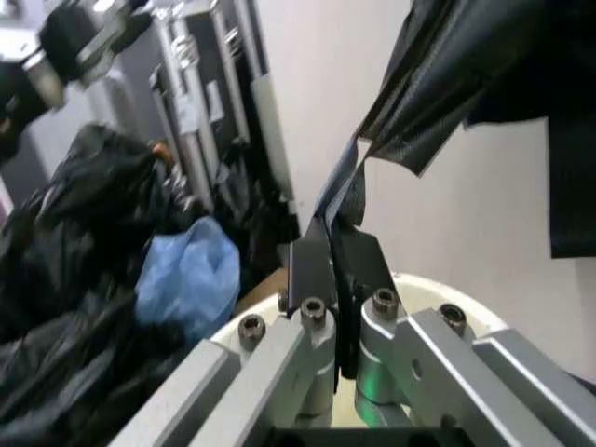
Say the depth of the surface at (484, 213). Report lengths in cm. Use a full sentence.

The distance from the camera to the surface at (484, 213) is 44.3 cm.

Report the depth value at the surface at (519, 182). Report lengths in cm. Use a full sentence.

In this image, the depth of the surface at (519, 182) is roughly 39.4 cm.

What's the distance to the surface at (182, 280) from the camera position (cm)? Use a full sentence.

The surface at (182, 280) appears at a camera distance of 73.8 cm.

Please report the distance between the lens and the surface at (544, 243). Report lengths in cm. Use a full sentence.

The surface at (544, 243) sits 39.0 cm from the camera.

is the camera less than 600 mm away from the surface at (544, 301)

yes

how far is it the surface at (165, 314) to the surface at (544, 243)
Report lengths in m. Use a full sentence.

As the crow flies, the surface at (165, 314) to the surface at (544, 243) is 0.748 m.

